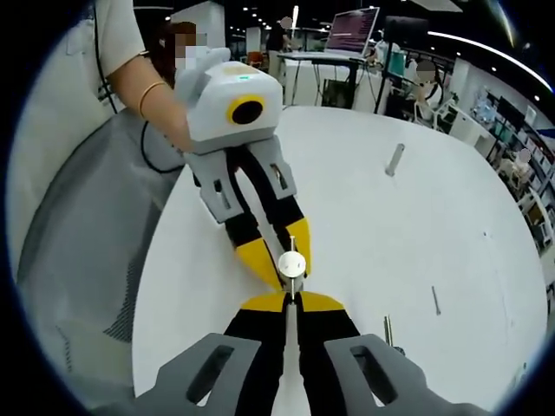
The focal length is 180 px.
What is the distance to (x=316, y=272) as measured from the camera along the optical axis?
18.2 cm

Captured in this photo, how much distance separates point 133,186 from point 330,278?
1.014ft

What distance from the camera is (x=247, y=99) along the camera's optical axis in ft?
0.326

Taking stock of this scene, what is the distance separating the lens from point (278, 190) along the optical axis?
154 millimetres

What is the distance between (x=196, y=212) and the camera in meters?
0.228

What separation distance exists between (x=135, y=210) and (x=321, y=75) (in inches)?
77.53

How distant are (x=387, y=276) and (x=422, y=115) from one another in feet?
7.190

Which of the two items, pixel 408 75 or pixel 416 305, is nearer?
pixel 416 305

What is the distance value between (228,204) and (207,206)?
0.016m

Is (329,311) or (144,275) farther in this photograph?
(144,275)

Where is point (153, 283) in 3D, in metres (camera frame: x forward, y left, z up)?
(0.160, 0.154, -0.084)

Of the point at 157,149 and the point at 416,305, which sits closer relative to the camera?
the point at 416,305

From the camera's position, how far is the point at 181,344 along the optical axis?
0.123 m

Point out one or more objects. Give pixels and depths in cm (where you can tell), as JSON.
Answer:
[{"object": "person", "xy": [422, 99], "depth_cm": 126.6}, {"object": "lit monitor", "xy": [355, 29]}]

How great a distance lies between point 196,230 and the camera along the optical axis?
210 mm

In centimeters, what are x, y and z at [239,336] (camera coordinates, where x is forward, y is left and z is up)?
(6.6, 2.1, -5.5)

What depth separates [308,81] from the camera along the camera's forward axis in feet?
5.086

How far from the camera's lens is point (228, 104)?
9.7 centimetres
